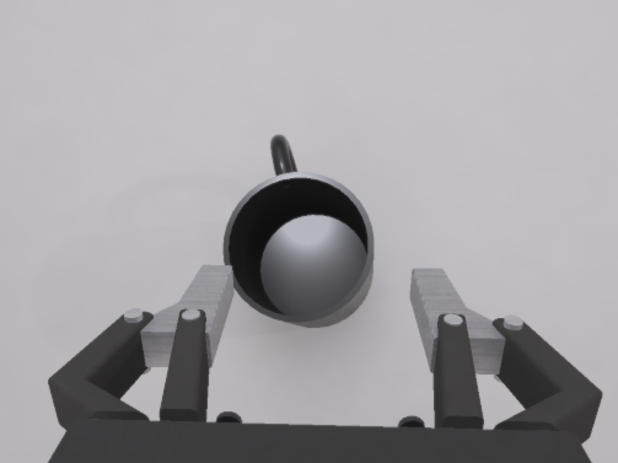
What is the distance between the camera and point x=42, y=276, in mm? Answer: Point x=42, y=276 sits about 359mm away.
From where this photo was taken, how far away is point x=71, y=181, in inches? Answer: 14.7in, roughly.
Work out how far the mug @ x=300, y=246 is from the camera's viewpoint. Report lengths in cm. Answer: Estimated at 33.8cm.
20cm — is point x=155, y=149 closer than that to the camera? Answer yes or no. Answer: No
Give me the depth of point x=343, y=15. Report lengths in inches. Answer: I'd say 14.8in.
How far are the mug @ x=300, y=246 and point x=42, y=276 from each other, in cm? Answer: I get 18.4cm.
